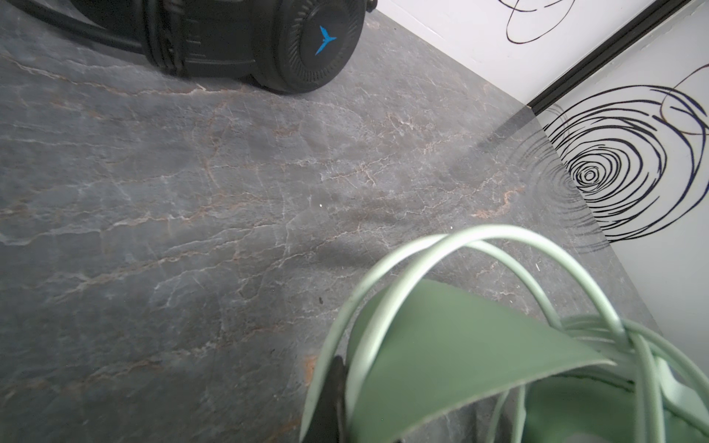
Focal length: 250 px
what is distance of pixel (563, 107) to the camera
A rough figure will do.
24 inches

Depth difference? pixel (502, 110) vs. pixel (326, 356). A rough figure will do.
15 inches

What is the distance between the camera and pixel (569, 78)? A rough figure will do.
23 inches

